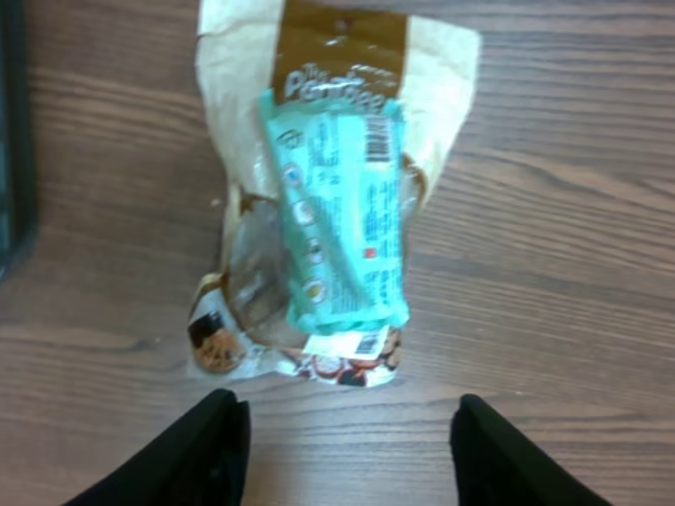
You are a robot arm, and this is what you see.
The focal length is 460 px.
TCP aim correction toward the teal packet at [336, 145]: 0 centimetres to the left and 2 centimetres up.
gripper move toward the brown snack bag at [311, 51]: 2 centimetres to the left, 6 centimetres up and 19 centimetres forward.
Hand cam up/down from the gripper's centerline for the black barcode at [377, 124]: Up.
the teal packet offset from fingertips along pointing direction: 16 centimetres.
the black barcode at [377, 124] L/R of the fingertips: Right.
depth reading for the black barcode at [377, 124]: 23 centimetres.
